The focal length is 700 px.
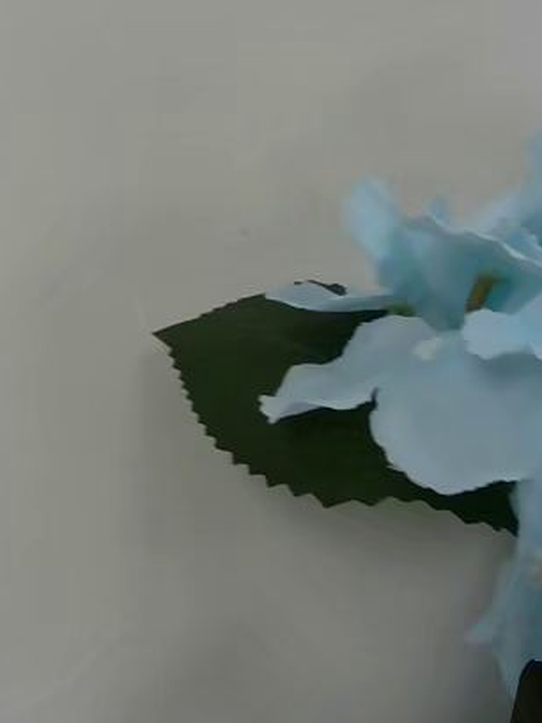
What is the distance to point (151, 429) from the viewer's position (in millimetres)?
197

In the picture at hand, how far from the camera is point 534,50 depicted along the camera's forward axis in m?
0.231

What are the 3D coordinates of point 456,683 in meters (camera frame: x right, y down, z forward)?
(0.049, 0.086, 0.193)

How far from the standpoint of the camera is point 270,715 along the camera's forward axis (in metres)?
0.187

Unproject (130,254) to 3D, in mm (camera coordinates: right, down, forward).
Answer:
(-42, -32, 205)

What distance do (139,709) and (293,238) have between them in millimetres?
139

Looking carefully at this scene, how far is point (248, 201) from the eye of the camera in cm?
21.2

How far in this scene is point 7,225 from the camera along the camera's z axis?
20.3 centimetres

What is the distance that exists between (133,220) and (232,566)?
10.5cm

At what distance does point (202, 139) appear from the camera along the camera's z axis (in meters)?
0.214

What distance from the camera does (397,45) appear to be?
0.744 ft

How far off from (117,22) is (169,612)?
183 millimetres

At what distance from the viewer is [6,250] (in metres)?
0.202

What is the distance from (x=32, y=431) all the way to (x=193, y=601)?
6.5 centimetres

